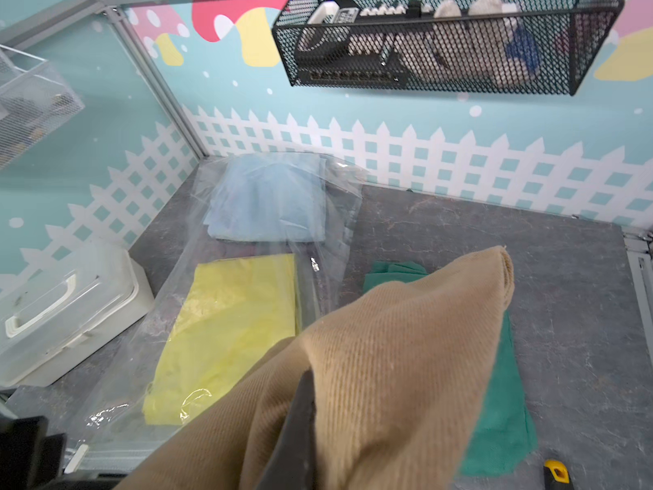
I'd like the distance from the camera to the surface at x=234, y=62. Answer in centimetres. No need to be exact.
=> 63 centimetres.
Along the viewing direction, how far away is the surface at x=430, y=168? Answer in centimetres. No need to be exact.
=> 65 centimetres.
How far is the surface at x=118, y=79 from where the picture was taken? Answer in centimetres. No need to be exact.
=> 68 centimetres.
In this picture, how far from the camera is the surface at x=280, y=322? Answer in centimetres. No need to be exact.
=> 51 centimetres.
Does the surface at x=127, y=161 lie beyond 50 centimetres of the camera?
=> Yes.
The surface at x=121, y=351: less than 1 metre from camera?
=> Yes.
